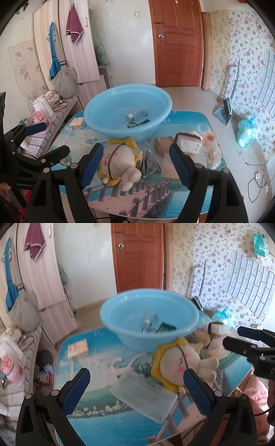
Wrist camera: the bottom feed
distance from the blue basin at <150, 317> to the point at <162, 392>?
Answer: Close to 0.238 metres.
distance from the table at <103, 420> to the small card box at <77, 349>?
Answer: Close to 0.193 metres.
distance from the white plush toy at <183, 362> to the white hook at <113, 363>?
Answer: Close to 0.160 metres.
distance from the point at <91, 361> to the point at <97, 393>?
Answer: Close to 0.091 metres.
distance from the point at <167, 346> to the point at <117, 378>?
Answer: Close to 0.128 metres.
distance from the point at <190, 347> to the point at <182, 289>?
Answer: Close to 1.788 metres.
